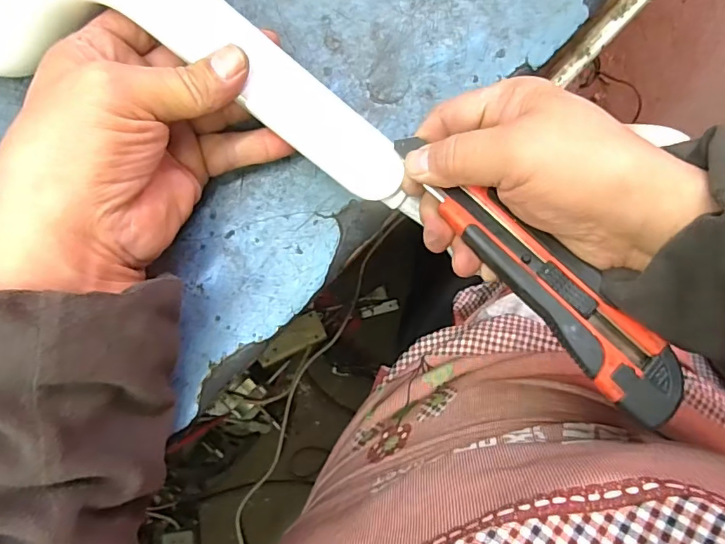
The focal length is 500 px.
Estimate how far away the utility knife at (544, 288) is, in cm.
25.3
